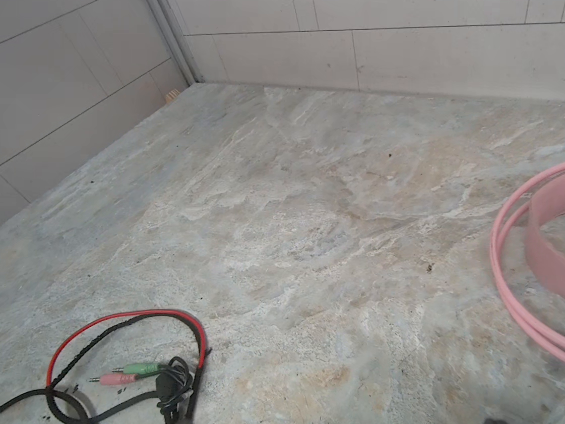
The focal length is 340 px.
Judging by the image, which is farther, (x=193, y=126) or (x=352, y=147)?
(x=193, y=126)

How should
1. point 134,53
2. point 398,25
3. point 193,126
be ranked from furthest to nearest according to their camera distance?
point 134,53 > point 193,126 > point 398,25

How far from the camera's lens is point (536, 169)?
1.032 feet

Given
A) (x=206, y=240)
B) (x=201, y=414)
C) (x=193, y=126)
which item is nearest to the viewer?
(x=201, y=414)

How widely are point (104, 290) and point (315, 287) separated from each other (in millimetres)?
234

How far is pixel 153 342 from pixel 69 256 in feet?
0.67

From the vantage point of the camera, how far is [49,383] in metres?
0.33

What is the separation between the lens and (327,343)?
26.0cm

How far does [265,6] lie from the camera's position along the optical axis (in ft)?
1.98

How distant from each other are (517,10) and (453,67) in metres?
0.09

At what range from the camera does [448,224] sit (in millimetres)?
303

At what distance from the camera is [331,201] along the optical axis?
377mm

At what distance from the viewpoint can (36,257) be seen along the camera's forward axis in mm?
481

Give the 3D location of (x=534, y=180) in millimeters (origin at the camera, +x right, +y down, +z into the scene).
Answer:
(214, -25, 260)

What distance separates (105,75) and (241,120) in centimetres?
29.3

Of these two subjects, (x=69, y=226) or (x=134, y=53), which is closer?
(x=69, y=226)

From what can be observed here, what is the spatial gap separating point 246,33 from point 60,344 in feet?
1.77

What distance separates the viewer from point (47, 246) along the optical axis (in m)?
0.49

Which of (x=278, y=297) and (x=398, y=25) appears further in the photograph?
(x=398, y=25)

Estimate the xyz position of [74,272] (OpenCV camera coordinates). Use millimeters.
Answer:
(-233, 68, 433)

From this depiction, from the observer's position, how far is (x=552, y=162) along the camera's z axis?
12.39 inches

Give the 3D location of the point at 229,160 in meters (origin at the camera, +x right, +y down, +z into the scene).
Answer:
(-0.070, -0.064, 0.506)

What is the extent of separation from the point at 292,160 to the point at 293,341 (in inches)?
9.76
